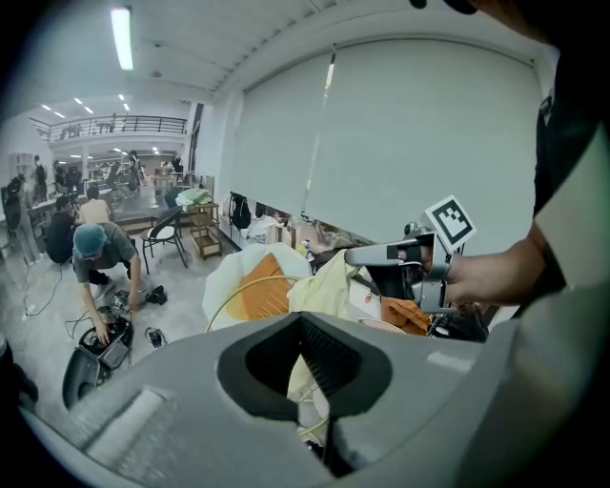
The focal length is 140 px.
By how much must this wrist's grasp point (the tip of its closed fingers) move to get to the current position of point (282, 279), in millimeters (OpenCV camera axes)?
(-138, 213, 862)

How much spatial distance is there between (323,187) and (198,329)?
58.87 inches

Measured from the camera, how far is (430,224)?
0.153 m

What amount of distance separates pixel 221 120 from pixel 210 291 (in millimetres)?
2773

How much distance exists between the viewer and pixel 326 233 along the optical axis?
172.9cm

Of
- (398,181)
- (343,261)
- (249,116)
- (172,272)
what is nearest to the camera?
(343,261)

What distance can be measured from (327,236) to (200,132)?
168.36 inches

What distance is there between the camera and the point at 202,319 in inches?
36.22

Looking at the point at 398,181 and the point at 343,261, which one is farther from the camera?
the point at 398,181

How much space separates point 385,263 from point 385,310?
2.964 feet

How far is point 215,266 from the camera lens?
156.0 cm

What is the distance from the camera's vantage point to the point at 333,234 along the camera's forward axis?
1.674 m

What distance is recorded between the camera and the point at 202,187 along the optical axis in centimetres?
281.9

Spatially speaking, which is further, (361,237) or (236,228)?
(236,228)

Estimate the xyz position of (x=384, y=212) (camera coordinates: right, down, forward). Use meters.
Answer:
(0.561, -0.198, 0.881)

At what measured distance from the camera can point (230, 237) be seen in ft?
6.755

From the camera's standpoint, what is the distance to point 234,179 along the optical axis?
210.4 centimetres

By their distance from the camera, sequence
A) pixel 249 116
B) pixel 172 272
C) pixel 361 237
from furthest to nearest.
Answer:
pixel 249 116 > pixel 172 272 > pixel 361 237

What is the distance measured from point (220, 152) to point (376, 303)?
287.5 centimetres

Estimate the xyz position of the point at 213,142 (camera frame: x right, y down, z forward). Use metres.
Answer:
(-1.661, -1.886, 2.166)

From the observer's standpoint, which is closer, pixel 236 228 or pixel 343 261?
pixel 343 261

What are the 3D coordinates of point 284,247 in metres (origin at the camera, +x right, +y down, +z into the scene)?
(-0.139, 0.049, 1.177)

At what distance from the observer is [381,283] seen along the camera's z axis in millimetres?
214

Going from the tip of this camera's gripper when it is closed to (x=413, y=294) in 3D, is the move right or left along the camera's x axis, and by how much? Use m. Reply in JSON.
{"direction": "right", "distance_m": 0.150}

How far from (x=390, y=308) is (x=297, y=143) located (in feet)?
5.206

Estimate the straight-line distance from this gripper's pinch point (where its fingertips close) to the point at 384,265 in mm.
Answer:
125

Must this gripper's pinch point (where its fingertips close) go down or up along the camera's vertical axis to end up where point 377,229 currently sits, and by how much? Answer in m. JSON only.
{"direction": "up", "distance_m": 0.139}
